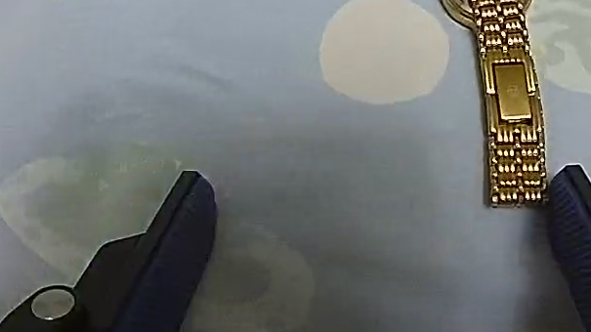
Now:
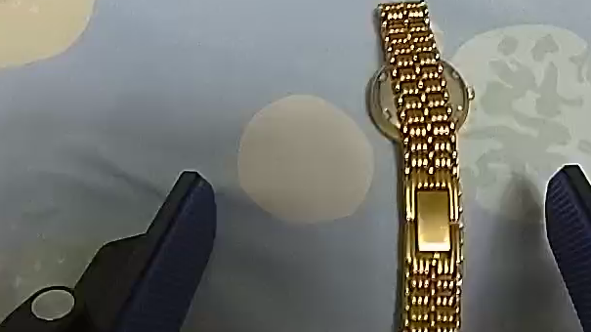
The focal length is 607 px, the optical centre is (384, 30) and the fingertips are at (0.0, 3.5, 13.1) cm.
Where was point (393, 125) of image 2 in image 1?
[465, 11]
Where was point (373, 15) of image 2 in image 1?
out of view
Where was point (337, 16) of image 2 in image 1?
out of view
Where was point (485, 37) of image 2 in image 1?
out of view
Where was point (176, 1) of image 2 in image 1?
out of view
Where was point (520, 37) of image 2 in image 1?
out of view
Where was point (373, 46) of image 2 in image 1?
out of view
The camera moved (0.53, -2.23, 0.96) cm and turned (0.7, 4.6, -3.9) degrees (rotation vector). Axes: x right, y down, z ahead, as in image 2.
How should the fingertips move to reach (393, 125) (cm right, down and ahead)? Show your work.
In image 1: (465, 11)
Lens distortion: small
With the camera's turn undone = (465, 11) rotated by (-0.7, -4.6, 3.9) degrees = (417, 22)
Shift in y = 22 - 125 = -103 px
Pixels from centre = 22 - 30 = -8 px
Depth = (focal length × move down - pixels from centre × move ahead) / shift = (607 × (-2.23) - (-8) × 0.96) / (-103) = (-1353.61 - (-7.68)) / (-103) = -1345.93 / (-103) = 13.1 cm
Right of the camera = (x - centre x) × depth / focal length = (393 - 384) × 13.1 / 607 = 0.2 cm
Down from the camera = (y - centre y) × depth / focal length = (125 - 30) × 13.1 / 607 = 2.1 cm
Offset = (right, down, depth) - fingertips = (0.2, 2.1, 13.1) - (0.0, 3.5, 13.1) = (0.2, -1.4, 0.0) cm
Between the fingers? maybe
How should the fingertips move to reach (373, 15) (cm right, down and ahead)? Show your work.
In image 1: out of view, so can't triangulate
Depth by eye ≈ 14.5 cm
Right of the camera = (x - centre x) × depth / focal length = (373 - 384) × 14.5 / 607 = -0.3 cm
Down from the camera = (y - centre y) × depth / focal length = (15 - 30) × 14.5 / 607 = -0.4 cm
Offset = (right, down, depth) - fingertips = (-0.3, -0.4, 14.5) - (0.0, 3.5, 13.1) = (-0.3, -3.9, 1.4) cm
Between the fingers? no
